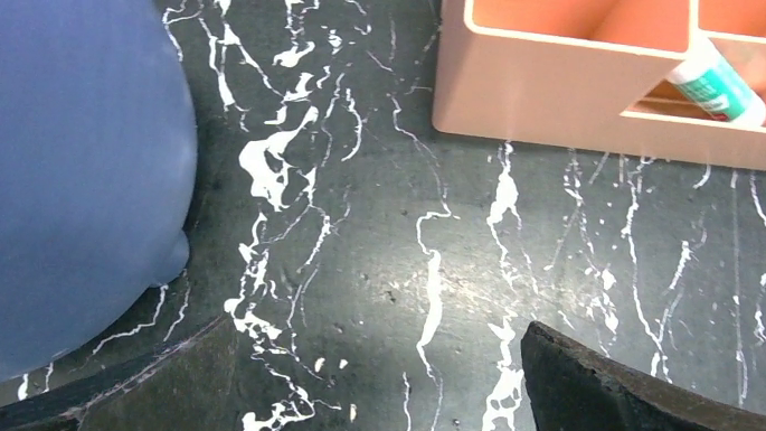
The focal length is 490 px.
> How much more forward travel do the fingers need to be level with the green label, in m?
0.12 meters.
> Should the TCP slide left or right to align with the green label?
Right.
